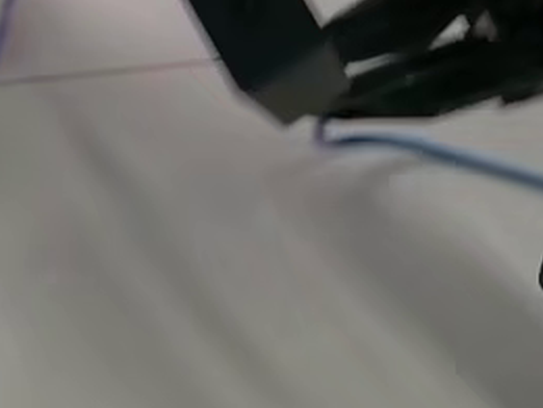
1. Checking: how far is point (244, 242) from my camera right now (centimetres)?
~29.0cm
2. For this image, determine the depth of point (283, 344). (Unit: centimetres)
~26.0cm
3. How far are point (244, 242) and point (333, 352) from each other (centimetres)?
~5.1cm
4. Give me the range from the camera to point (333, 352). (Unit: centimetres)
~26.7cm
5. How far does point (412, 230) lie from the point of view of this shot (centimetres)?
~34.3cm
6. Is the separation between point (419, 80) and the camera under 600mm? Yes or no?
Yes
